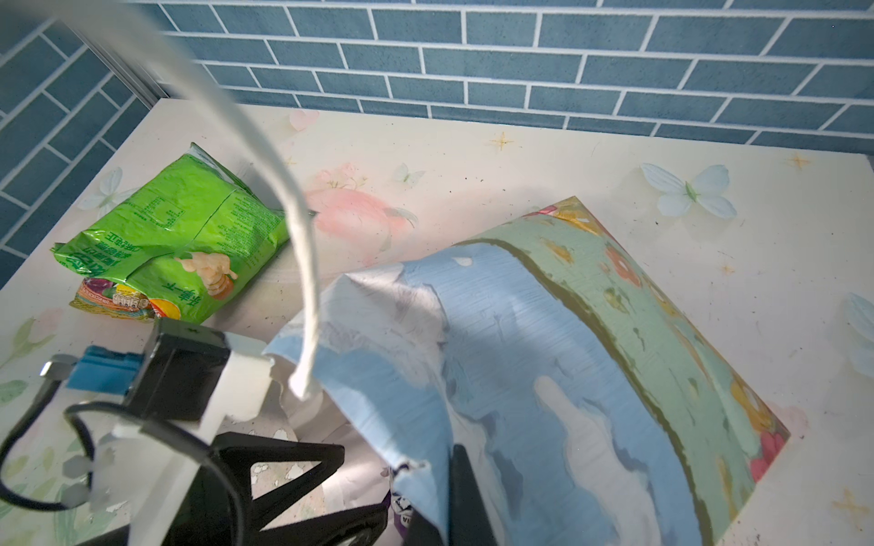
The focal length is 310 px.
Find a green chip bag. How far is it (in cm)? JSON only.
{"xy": [183, 243], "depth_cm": 30.9}
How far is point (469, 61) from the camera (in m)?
0.43
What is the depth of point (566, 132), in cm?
45.3
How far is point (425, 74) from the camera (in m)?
0.46
